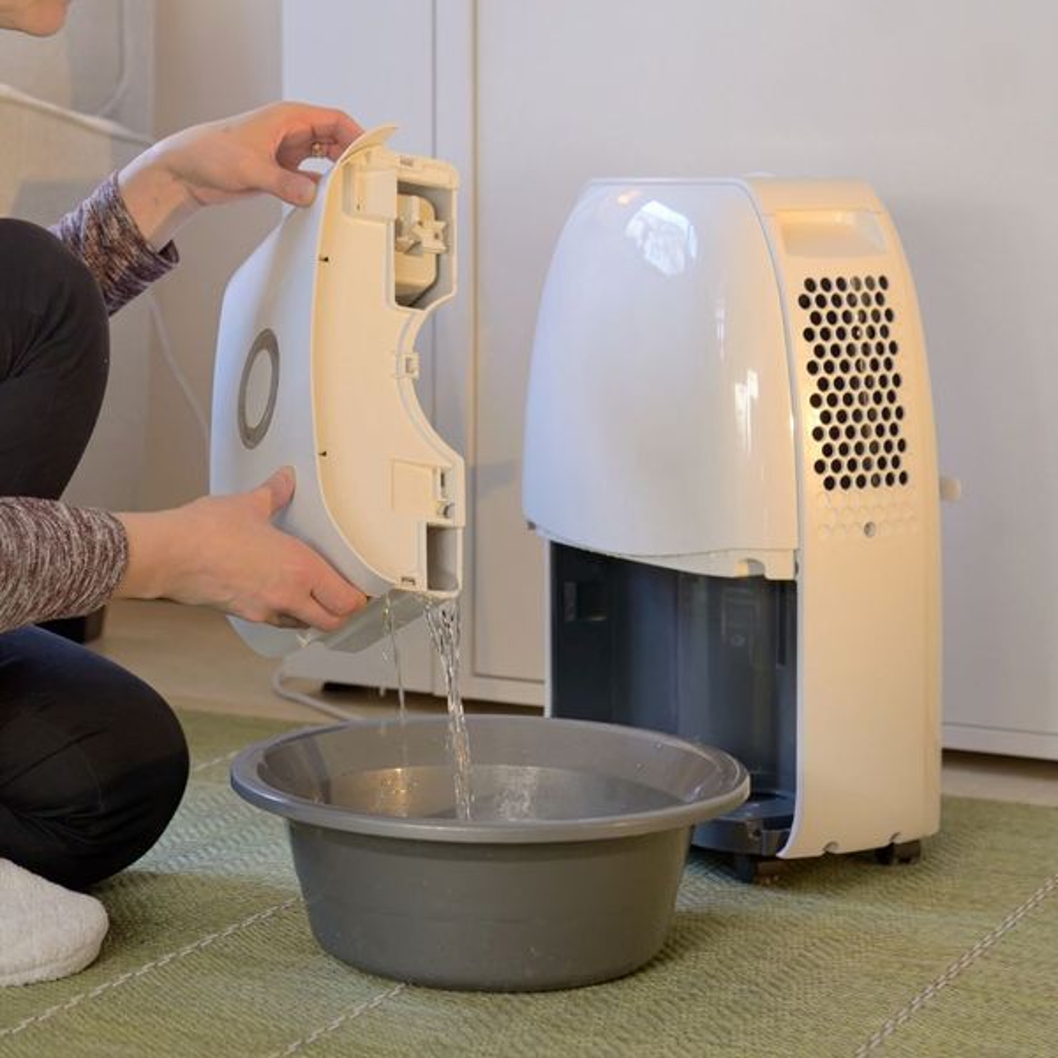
**Question:** Depth to the white dehumidifier body @ x=746, y=498, please. I need it in centimetres. Tell me briefly.
**Answer:** Its depth is about 198 centimetres.

**Question:** Does the appliance side panel @ x=863, y=536 appear closer to the camera than the gray plastic basin @ x=492, y=868 in this picture? Yes or no?
**Answer:** no

**Question:** What's the distance from my viewpoint to point x=991, y=568 (centimetres)? Tell me briefly.
**Answer:** That's 231 centimetres.

